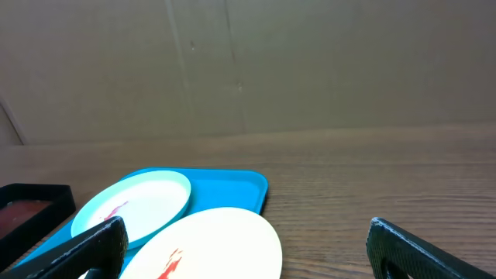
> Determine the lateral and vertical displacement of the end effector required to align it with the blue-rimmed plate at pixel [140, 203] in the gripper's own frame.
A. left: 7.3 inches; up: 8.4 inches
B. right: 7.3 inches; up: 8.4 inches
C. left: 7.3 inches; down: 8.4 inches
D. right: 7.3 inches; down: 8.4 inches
C.
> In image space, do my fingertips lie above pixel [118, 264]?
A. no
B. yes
B.
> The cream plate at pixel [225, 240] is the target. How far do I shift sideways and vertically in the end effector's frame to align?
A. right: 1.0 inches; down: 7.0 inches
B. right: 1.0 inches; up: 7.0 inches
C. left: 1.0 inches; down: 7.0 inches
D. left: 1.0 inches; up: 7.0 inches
C.
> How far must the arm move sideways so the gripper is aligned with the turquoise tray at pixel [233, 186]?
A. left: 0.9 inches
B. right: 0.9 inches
A.
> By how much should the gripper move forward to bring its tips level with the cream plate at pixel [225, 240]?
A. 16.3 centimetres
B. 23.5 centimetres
A.
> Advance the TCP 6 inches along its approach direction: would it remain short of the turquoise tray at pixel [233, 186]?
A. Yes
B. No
A.
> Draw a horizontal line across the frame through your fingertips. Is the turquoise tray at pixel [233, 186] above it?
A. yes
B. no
A.
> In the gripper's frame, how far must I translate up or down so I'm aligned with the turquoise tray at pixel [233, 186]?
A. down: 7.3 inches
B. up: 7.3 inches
A.
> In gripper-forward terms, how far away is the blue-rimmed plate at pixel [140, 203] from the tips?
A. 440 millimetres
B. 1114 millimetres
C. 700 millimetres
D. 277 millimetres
D.
